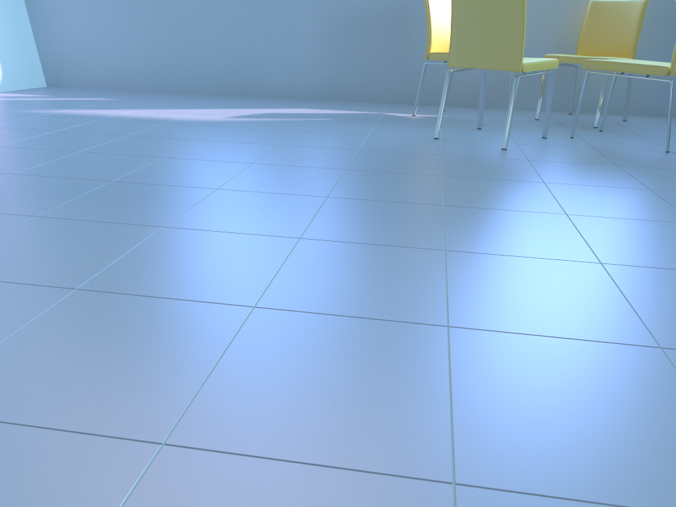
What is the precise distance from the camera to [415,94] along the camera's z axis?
407 cm

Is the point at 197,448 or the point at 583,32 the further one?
the point at 583,32

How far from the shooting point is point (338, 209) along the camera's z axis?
5.50 feet

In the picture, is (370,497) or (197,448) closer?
(370,497)

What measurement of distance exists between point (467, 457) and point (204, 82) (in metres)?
4.03

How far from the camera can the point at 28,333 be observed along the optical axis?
961 millimetres

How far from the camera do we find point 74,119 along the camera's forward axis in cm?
303

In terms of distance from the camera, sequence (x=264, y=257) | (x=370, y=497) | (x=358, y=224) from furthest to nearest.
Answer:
(x=358, y=224)
(x=264, y=257)
(x=370, y=497)

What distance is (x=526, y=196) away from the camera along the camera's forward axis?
6.15 feet

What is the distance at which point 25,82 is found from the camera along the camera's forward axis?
4254mm

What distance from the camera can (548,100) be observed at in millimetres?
2863

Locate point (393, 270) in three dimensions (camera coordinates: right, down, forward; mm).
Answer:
(119, 38, 1261)

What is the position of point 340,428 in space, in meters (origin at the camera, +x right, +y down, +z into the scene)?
(0.00, 0.23, 0.76)

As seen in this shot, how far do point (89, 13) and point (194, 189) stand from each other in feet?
10.3

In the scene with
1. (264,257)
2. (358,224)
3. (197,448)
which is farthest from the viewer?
(358,224)

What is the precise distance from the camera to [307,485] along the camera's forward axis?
0.66 m

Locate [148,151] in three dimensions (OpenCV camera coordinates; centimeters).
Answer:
(-76, -41, 235)

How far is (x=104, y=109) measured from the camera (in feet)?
11.2

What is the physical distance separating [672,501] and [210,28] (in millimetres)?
4148

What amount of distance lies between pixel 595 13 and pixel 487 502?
369 cm

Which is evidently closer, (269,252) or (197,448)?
(197,448)

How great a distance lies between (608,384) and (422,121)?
2655 mm

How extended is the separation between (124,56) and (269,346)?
3.99 m
